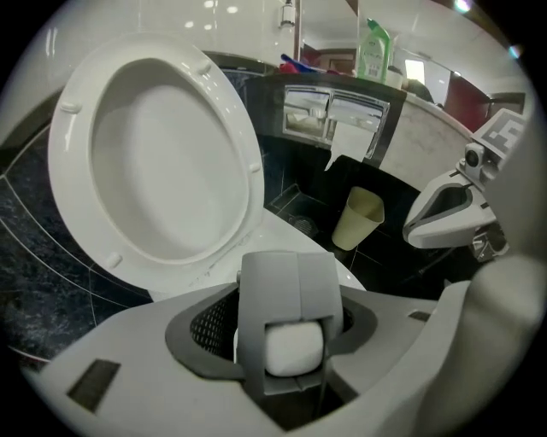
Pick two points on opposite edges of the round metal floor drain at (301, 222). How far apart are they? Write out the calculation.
Real size ≈ 20.1 cm
Edge pixels: (293, 216), (316, 232)
Size in pixels = sqrt((316 - 293)^2 + (232 - 216)^2) = 28 px
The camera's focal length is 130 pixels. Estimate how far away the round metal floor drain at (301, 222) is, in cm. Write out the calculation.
Distance from the camera = focal length * real size / size in pixels = 130 * 20.1 / 28 = 93.3 cm
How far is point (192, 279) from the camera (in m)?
0.23
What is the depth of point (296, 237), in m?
0.36
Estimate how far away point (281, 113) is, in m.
0.38
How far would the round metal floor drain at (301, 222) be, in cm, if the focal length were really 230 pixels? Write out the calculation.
Distance from the camera = focal length * real size / size in pixels = 230 * 20.1 / 28 = 165.1 cm
